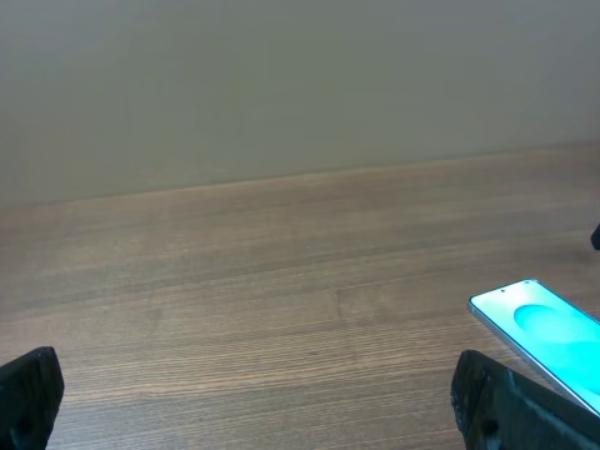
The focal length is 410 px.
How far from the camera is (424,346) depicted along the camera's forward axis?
0.319 meters

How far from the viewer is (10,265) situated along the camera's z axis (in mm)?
442

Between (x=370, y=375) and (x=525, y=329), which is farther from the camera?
(x=525, y=329)

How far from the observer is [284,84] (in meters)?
0.564

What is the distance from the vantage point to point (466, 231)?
0.461 meters

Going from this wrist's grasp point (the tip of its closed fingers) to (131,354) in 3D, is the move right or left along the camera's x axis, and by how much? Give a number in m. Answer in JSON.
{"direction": "left", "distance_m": 0.128}

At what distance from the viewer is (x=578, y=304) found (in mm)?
354

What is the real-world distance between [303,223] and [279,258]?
0.078 metres

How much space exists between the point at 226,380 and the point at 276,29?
438mm

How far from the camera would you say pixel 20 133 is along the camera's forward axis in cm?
54.1

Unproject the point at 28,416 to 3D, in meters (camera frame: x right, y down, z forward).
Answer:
(-0.058, 0.041, 0.081)

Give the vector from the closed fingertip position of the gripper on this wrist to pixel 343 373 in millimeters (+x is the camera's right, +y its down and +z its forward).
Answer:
(40, 74, 205)

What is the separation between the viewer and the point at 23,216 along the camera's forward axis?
55.4 centimetres

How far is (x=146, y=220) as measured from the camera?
1.713 feet

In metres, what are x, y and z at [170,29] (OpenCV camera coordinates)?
(-0.167, -0.253, 0.509)

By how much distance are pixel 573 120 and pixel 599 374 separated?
49.4 cm

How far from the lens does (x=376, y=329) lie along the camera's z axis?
0.336m

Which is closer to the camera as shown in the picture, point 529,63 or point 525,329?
point 525,329

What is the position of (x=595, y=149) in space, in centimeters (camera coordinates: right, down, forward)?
(44.2, -11.4, 64.5)

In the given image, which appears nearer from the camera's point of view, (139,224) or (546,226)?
(546,226)

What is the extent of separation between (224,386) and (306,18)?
45.7cm

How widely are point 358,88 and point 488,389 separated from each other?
546mm

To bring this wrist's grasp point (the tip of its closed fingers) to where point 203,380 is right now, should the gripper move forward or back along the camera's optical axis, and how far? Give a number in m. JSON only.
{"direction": "forward", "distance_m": 0.202}

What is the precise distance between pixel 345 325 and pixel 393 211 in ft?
0.682

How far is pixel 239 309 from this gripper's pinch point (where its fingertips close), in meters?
0.276

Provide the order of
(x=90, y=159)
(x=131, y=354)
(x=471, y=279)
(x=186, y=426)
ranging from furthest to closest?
(x=90, y=159), (x=471, y=279), (x=131, y=354), (x=186, y=426)

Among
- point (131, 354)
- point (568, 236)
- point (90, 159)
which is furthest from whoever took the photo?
point (90, 159)
